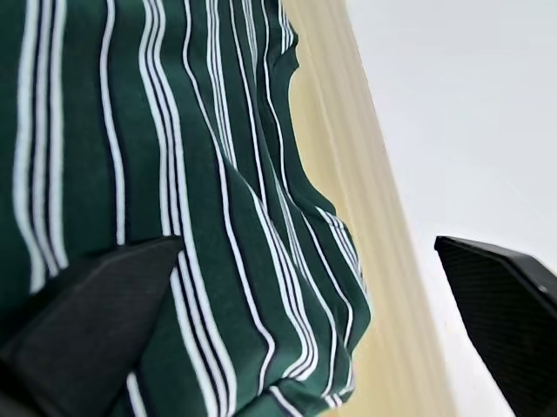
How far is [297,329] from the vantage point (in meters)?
0.143

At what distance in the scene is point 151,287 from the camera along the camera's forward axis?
7.2cm

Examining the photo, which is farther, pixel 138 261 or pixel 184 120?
pixel 184 120

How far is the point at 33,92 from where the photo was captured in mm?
84

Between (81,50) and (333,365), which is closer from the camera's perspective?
(81,50)

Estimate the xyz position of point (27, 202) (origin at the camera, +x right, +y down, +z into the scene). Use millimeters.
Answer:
(-76, -6, 78)

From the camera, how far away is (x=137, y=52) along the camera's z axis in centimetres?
11.3

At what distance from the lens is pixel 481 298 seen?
6.7 centimetres

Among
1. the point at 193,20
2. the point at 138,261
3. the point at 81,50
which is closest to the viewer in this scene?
the point at 138,261

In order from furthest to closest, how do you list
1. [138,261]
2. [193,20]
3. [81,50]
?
[193,20]
[81,50]
[138,261]

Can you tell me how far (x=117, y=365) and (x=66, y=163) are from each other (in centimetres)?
6.7

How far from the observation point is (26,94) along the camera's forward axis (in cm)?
8.3

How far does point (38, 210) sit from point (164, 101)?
0.219 feet

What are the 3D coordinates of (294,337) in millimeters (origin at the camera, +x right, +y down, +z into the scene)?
(6, 60, 139)

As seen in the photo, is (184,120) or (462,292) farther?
(184,120)

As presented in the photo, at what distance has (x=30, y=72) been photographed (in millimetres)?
84

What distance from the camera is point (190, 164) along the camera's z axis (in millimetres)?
114

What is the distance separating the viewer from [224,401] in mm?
101

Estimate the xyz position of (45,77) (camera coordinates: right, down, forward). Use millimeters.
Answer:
(-80, -49, 87)

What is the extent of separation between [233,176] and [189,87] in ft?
0.194

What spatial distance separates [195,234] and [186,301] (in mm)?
27

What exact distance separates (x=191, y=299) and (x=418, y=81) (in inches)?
23.35

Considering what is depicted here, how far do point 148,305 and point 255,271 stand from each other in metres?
0.059
